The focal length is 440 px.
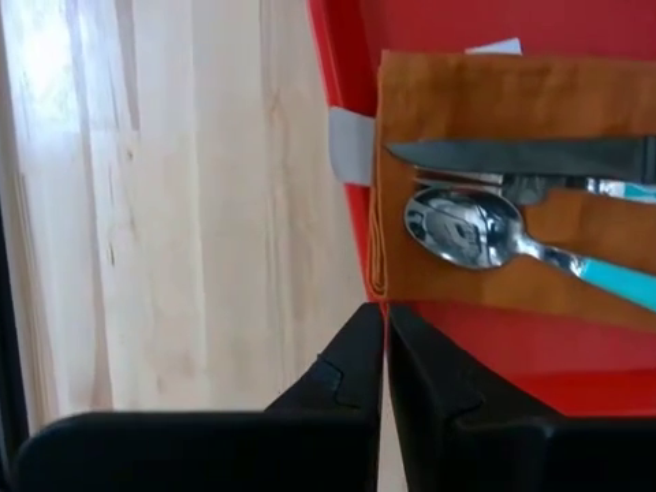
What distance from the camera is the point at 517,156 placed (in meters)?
0.17

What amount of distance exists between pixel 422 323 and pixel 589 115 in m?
0.14

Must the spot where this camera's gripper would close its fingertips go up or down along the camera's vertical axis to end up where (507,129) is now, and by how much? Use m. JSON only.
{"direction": "up", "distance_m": 0.071}

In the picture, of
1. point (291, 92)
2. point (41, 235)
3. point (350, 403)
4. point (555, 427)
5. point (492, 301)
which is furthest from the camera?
point (41, 235)

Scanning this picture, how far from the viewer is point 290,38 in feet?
0.81

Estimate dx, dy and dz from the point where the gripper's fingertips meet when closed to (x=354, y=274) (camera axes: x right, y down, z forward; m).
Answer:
(0.000, -0.004, 0.143)

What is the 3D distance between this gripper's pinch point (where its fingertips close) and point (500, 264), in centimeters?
10.6

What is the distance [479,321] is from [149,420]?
20.6 cm

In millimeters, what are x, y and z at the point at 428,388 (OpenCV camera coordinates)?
(16, 22, 69)

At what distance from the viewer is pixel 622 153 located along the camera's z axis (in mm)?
161

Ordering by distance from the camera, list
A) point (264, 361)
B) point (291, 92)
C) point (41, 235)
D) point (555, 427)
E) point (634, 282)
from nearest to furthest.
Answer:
point (555, 427)
point (634, 282)
point (291, 92)
point (264, 361)
point (41, 235)

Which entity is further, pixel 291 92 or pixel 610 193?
pixel 291 92

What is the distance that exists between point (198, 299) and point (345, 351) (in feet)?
0.77

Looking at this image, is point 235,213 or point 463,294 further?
point 235,213

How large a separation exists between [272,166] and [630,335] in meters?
0.20

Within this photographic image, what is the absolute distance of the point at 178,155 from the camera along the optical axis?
28.4cm

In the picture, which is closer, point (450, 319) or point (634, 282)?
point (634, 282)

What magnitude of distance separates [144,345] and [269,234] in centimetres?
13.2

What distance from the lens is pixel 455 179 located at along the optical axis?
19.0cm

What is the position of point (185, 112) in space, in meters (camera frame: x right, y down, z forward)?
(-0.088, -0.082, 0.278)

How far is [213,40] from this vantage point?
0.26 m

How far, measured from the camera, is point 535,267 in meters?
0.19

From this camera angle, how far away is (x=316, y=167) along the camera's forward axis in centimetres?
25.1

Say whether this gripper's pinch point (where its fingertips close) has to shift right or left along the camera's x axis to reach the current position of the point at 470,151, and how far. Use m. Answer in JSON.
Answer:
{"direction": "right", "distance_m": 0.043}

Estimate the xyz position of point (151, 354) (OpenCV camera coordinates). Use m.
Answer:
(-0.124, 0.077, 0.316)

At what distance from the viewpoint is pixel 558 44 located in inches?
7.66

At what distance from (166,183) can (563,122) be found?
0.23 m
